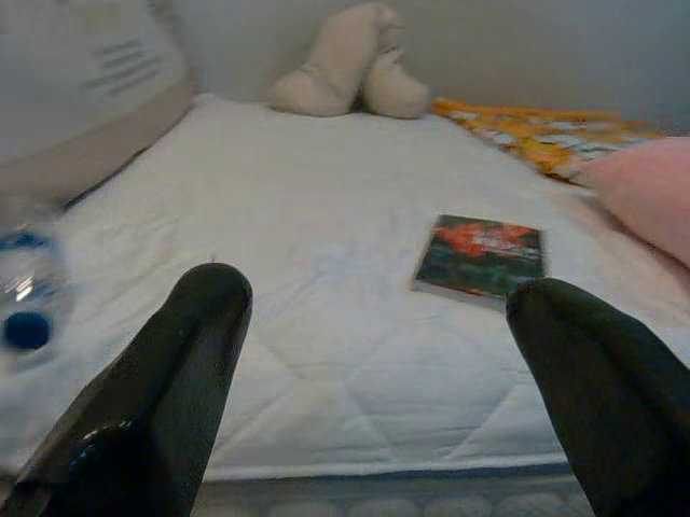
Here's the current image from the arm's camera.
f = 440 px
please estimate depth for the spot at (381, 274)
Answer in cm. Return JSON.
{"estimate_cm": 49.9}
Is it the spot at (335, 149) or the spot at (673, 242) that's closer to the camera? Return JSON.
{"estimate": "spot at (673, 242)"}
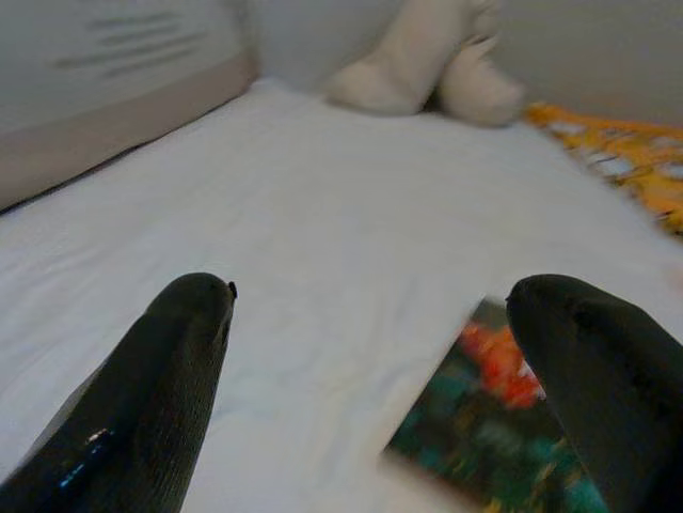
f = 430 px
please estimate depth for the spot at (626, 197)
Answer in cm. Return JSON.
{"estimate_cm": 74.3}
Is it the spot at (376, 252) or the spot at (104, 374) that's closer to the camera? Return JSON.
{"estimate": "spot at (104, 374)"}
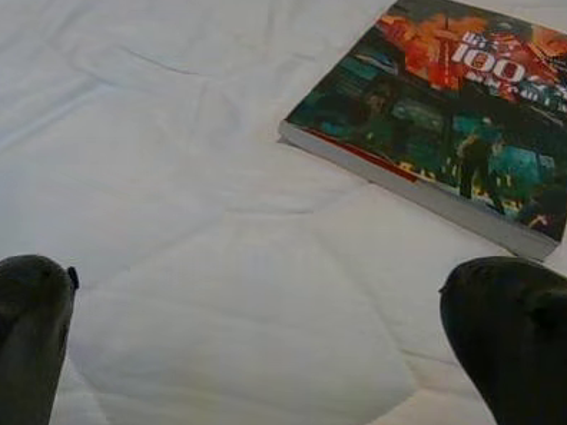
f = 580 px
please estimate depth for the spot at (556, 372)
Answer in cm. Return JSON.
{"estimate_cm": 7.7}
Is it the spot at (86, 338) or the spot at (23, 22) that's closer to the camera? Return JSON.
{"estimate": "spot at (86, 338)"}
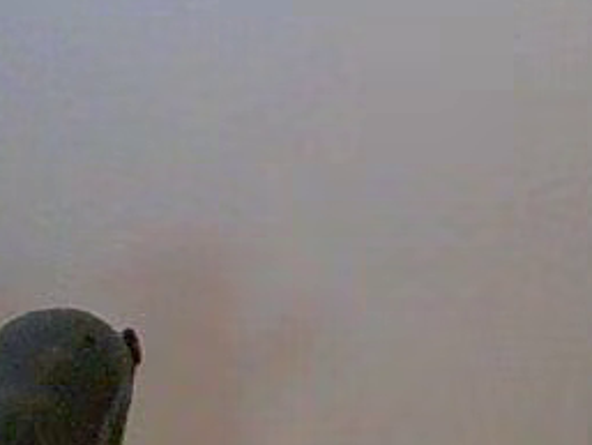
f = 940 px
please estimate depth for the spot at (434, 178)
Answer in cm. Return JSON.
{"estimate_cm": 51.5}
